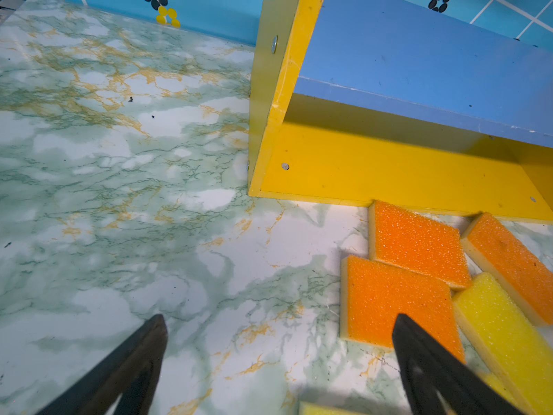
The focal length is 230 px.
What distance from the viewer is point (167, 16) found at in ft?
1.29

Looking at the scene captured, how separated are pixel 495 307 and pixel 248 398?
0.27 meters

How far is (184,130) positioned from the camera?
0.28 meters

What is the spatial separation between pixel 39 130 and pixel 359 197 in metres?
0.36

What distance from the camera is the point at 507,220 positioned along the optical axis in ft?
1.18

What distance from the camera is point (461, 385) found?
0.210 feet

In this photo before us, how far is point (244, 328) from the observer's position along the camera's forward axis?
0.673ft

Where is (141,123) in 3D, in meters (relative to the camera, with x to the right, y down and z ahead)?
(-0.162, -0.095, 0.272)

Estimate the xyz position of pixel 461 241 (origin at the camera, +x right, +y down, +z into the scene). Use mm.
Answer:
(243, 41, 309)

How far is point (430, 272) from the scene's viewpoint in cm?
25.8

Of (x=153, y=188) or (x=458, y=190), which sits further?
(x=458, y=190)

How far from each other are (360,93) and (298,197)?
0.440 feet

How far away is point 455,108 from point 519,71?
18.9 centimetres

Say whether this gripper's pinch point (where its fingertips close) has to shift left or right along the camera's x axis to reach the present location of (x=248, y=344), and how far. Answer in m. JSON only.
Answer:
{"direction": "left", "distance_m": 0.023}

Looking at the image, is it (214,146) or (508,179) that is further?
(508,179)

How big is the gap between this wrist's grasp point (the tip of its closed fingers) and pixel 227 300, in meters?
0.13

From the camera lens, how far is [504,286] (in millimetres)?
289

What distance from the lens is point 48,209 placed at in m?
0.21

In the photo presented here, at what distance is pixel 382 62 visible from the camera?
0.602ft

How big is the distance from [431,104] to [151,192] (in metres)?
0.26

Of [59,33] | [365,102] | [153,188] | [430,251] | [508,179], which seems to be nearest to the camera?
[365,102]

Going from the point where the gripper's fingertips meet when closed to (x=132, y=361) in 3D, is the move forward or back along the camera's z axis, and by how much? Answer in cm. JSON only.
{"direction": "back", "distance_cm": 2.0}

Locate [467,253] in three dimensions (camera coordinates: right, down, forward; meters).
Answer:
(0.249, 0.056, 0.307)

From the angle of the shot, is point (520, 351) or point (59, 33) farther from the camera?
point (59, 33)

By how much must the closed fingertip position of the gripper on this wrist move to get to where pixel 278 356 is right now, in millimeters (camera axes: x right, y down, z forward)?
(2, 72, 105)

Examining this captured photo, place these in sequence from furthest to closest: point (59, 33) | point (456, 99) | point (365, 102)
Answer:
point (59, 33) → point (456, 99) → point (365, 102)

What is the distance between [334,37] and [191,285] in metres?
0.23
